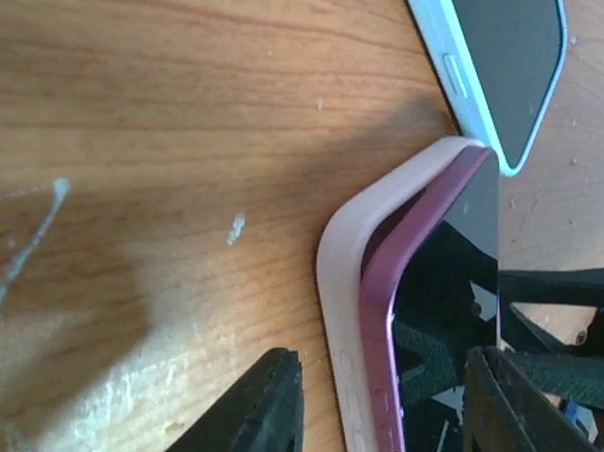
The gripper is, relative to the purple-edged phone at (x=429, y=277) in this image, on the left.
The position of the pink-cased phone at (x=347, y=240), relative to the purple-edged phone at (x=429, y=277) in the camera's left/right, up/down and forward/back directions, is 1.8 cm to the left, 0.9 cm up and 0.7 cm back.
